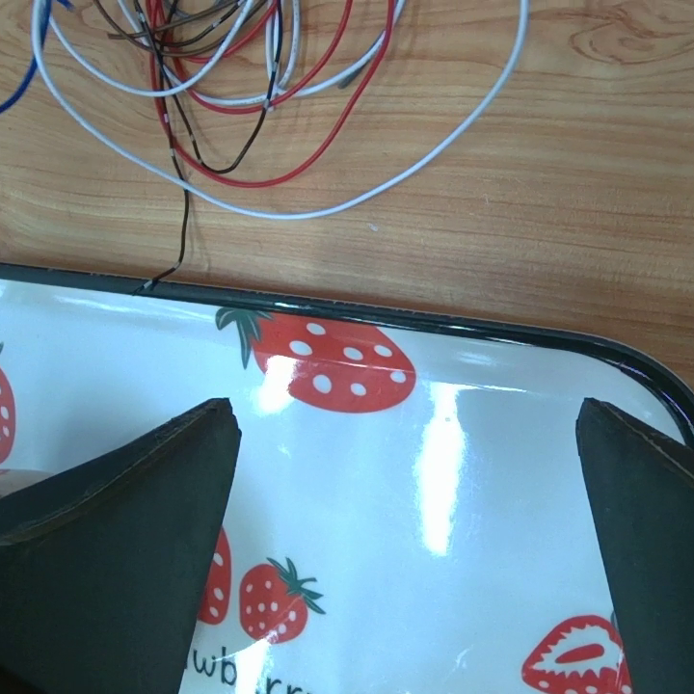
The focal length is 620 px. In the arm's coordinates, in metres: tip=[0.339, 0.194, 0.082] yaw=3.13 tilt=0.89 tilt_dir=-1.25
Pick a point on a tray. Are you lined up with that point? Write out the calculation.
Tray: at (409, 572)
Spot straight below the gripper: (476, 387)
Offset right in the image ≈ -0.026 m
Offset up in the image ≈ -0.068 m
Image right, in the arm's axes = (cos(yaw), sin(yaw)) = (cos(3.13), sin(3.13)) = (-1.000, 0.012)
Image up, in the arm's axes = (-sin(yaw), cos(yaw)) = (-0.012, -1.000)
Move = offset right × image right + offset up × image up = -0.026 × (-1.000, 0.012) + (-0.068) × (-0.012, -1.000) = (0.027, 0.068) m
New position = tip + move = (0.339, 0.194) + (0.027, 0.068) = (0.366, 0.262) m
Length of the move = √(0.027² + 0.068²) = 0.073 m
Lined up (within 0.02 m)? 0.073 ≥ 0.02, so no
